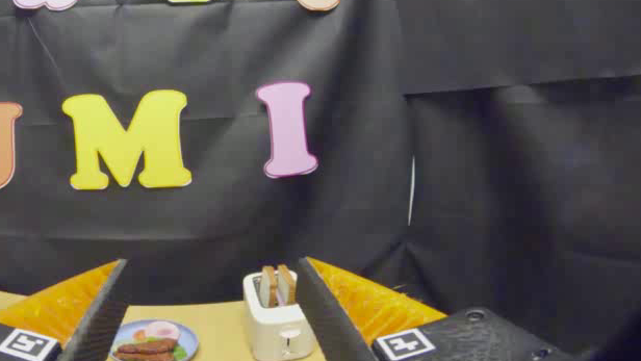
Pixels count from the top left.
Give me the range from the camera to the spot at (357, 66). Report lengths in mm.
1002 mm
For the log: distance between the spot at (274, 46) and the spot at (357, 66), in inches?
10.8 in
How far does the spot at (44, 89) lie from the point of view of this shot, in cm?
65.3 cm
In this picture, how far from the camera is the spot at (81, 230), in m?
0.766 m
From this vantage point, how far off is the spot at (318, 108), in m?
0.976 m
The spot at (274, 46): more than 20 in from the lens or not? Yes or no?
yes
